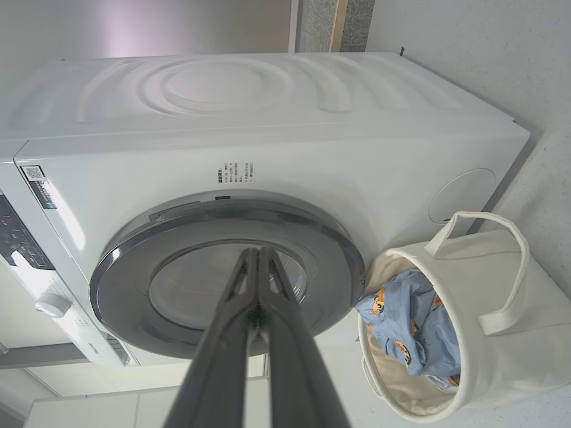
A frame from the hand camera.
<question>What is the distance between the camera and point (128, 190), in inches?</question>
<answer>14.7</answer>
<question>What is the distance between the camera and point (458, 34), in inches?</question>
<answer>23.8</answer>
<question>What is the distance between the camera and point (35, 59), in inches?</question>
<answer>37.5</answer>
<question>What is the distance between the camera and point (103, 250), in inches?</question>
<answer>17.1</answer>
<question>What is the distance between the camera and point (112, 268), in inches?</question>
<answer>16.4</answer>
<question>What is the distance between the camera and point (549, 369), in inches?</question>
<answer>14.9</answer>
